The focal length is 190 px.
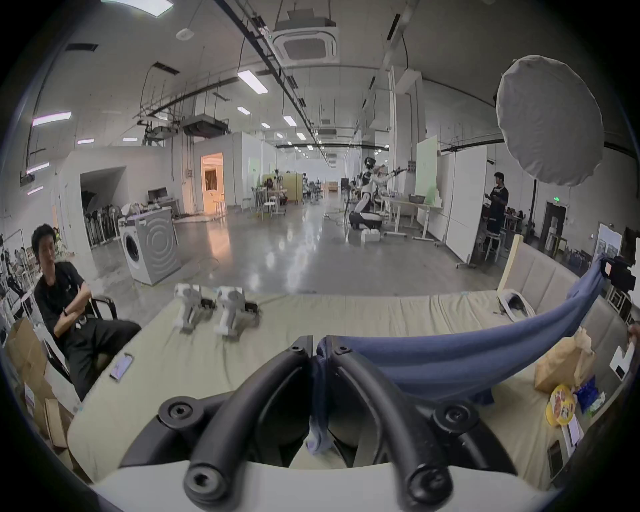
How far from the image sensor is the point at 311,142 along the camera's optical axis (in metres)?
6.288

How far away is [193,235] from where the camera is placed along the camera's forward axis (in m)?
3.750

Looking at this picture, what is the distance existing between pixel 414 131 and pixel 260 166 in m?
5.487

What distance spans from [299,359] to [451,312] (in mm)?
919

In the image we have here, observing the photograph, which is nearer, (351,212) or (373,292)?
(373,292)

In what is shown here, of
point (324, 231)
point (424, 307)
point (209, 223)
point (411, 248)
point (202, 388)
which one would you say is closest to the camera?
point (202, 388)

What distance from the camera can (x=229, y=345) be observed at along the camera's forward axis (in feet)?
1.896

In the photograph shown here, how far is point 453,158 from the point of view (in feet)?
8.270

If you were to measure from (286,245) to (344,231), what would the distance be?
1343mm

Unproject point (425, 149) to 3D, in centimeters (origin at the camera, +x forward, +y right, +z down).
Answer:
(321.0, 224.8, -229.1)

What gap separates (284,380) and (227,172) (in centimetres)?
725.3

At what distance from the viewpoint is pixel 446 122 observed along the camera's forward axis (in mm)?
4351

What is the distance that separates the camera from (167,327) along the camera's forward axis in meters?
0.598

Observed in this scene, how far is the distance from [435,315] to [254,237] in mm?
3384

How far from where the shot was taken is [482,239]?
108.21 inches

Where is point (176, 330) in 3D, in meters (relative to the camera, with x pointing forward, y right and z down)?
(0.596, -0.594, 0.306)

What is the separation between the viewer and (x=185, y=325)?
0.617 m

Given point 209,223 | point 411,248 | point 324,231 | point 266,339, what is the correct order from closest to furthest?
point 266,339 → point 411,248 → point 324,231 → point 209,223

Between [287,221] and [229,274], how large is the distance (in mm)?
2855

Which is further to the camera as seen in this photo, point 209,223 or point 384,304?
point 209,223

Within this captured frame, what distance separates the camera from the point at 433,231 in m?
3.570

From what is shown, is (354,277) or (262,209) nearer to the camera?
(354,277)

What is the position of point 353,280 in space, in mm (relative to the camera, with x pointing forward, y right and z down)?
(2072, 369, 266)
